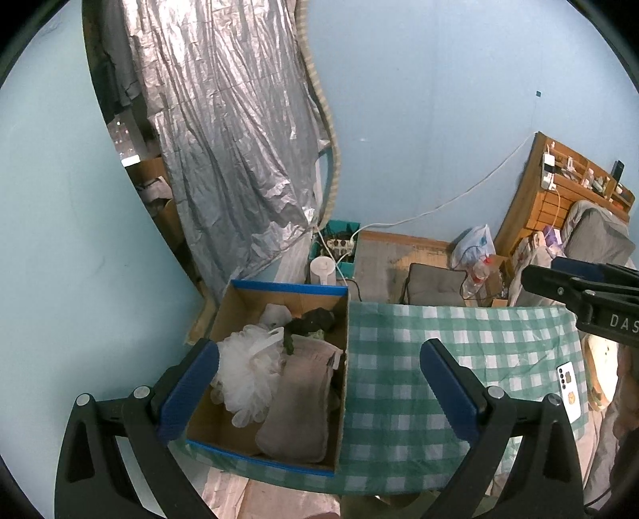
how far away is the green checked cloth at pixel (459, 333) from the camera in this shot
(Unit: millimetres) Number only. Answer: 447
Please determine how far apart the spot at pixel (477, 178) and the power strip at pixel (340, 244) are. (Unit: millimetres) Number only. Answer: 913
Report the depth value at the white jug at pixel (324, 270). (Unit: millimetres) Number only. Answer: 1162
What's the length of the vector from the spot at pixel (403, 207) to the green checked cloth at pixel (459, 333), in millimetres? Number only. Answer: 1064
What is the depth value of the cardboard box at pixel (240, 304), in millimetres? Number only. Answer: 478
